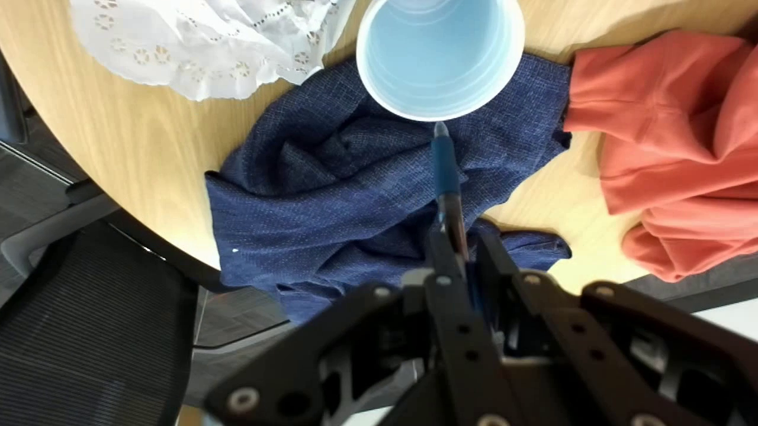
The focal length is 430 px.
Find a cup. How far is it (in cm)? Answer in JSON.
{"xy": [440, 46], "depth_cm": 31.7}
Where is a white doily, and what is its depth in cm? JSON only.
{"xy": [211, 48], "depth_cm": 35.4}
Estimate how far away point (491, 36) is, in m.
0.279
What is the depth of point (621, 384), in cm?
7.8
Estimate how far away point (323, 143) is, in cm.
42.3
